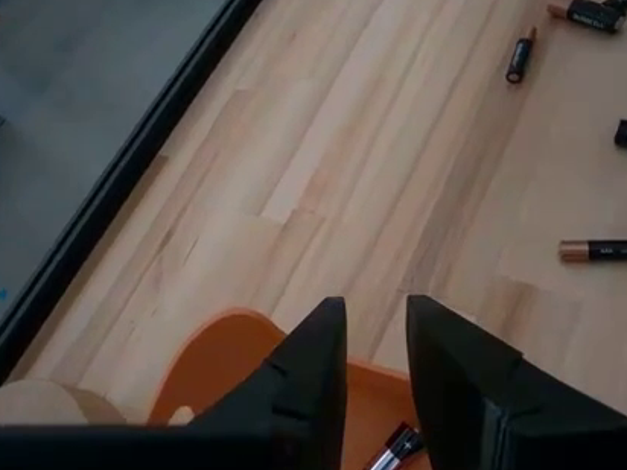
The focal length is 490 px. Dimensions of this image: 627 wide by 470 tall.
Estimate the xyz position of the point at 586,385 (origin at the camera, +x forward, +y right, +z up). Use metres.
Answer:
(0.219, 0.124, -0.068)

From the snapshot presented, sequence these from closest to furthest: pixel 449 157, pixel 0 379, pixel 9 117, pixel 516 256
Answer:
pixel 516 256
pixel 449 157
pixel 0 379
pixel 9 117

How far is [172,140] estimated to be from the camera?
0.423 metres

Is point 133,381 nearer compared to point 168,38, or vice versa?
point 133,381

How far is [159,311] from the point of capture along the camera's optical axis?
1.111 ft

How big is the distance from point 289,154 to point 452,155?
118mm

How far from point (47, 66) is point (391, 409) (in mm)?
2780

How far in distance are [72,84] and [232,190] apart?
2.296m

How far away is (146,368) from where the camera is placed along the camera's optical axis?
0.319 meters

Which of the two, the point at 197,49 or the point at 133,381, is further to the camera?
the point at 197,49

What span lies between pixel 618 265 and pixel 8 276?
6.554 feet

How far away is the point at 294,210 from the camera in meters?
0.335

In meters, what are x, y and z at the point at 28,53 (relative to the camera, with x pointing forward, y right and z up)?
(2.638, -1.519, 0.966)

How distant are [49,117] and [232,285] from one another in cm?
228.0

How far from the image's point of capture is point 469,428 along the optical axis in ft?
0.226

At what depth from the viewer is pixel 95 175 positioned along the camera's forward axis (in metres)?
1.880

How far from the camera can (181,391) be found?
0.220 meters

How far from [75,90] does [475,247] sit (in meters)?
2.393

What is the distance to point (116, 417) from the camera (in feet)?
0.991

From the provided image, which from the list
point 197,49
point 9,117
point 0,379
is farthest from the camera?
point 9,117

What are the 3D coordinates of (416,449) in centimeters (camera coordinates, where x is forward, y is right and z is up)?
(22.5, 4.7, -9.9)

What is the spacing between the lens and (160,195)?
39.4 centimetres

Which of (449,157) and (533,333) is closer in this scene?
(533,333)
